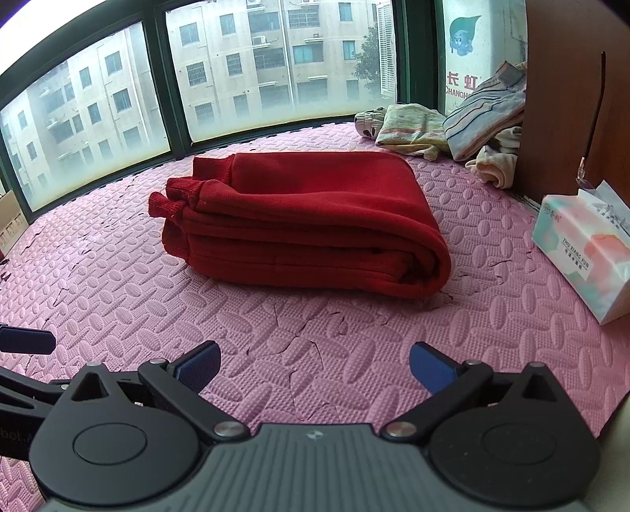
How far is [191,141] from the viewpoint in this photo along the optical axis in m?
0.637

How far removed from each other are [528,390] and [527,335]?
12.7 centimetres

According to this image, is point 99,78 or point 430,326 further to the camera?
point 99,78

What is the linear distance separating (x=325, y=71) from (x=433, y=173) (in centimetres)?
44.9

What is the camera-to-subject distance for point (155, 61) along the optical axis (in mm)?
458

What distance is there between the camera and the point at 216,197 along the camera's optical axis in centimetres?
20.7

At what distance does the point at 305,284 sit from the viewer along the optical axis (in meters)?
0.222

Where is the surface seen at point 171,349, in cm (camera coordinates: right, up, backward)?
(-10.7, -5.8, -19.7)

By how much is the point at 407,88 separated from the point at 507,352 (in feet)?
2.372

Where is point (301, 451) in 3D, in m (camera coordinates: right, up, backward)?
(-0.003, -0.035, -0.050)

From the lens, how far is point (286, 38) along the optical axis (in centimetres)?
53.0

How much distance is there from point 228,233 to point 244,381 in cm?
11.1

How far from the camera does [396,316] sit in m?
0.199

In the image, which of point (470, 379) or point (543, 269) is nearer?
point (470, 379)

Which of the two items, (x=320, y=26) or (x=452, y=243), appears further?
(x=320, y=26)

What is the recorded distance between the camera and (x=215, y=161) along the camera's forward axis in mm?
263

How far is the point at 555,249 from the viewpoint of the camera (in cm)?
19.6
